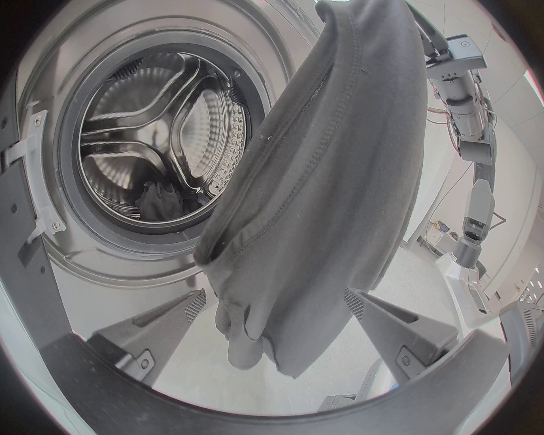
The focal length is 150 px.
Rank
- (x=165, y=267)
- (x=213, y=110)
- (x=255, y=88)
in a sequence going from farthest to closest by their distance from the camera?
(x=213, y=110)
(x=165, y=267)
(x=255, y=88)

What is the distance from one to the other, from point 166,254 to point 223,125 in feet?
1.49

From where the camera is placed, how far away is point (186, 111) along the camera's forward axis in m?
0.33

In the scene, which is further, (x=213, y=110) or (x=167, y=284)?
(x=213, y=110)

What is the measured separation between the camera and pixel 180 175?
42.8 centimetres

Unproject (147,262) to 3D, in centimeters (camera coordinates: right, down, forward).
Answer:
(-19.8, 7.3, 18.6)

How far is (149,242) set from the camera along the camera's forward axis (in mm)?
191

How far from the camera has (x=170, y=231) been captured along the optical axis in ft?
0.85

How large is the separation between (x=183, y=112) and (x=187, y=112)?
0.54 inches

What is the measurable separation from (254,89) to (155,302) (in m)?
0.43

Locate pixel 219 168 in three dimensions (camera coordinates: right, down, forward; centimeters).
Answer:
(-19.0, -18.0, 50.9)

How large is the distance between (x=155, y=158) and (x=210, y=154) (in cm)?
19.9

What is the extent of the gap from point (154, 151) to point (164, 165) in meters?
0.05

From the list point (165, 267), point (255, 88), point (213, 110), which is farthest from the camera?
point (213, 110)

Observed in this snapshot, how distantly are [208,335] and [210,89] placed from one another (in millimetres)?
762

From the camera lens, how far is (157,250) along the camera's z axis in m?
0.20

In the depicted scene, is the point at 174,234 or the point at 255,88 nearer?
the point at 255,88

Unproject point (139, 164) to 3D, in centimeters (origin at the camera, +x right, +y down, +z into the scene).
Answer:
(-36.6, -14.5, 30.9)

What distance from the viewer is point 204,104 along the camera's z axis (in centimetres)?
37.0

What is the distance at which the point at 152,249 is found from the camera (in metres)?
0.19

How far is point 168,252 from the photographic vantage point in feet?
0.70

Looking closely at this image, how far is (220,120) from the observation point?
1.437ft

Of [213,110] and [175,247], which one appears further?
[213,110]
